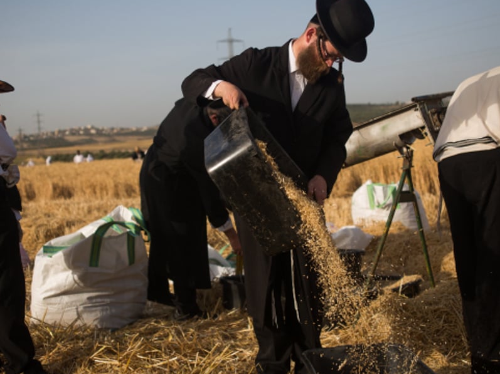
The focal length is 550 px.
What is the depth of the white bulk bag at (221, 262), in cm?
496.5
